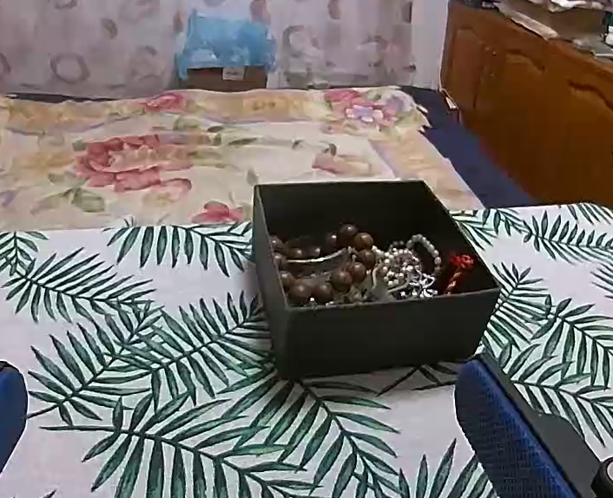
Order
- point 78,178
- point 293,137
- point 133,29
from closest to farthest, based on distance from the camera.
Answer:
1. point 78,178
2. point 293,137
3. point 133,29

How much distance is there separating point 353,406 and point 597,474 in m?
0.23

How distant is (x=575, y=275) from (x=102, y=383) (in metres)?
0.37

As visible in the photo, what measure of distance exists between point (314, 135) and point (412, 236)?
0.94m

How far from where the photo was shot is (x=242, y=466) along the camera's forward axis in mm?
255

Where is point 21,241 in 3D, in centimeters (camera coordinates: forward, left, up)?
(37.9, 22.4, 0.3)

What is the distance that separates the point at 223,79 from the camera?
1.89 meters

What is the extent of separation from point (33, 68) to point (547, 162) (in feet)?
6.56

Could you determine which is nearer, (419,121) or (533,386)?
(533,386)

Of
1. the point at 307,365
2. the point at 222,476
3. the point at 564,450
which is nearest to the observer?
the point at 564,450

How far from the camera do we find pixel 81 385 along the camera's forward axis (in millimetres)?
280

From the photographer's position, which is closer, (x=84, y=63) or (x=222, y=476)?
(x=222, y=476)

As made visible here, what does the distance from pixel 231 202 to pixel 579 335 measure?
764 millimetres

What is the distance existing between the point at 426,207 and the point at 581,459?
320 mm

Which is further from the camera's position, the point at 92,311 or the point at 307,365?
the point at 92,311

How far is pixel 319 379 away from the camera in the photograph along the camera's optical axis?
1.009ft

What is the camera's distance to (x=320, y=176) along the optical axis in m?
1.14

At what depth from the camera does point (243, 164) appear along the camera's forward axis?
1.16 metres

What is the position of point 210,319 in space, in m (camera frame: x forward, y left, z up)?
(0.339, 0.061, -0.046)

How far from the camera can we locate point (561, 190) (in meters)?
1.65

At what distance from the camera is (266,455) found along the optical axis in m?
0.26

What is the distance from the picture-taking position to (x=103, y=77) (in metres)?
1.98

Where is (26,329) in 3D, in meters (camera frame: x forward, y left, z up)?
(0.307, 0.178, -0.054)
